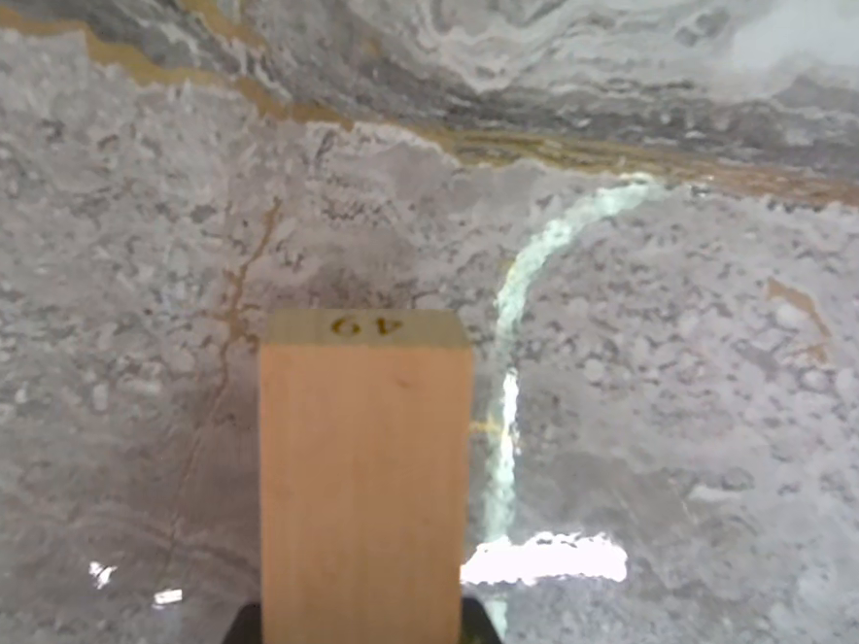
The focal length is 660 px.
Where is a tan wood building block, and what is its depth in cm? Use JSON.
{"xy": [364, 377], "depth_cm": 7.4}
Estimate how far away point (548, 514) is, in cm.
10.3
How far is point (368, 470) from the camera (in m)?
0.08
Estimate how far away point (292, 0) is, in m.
0.09
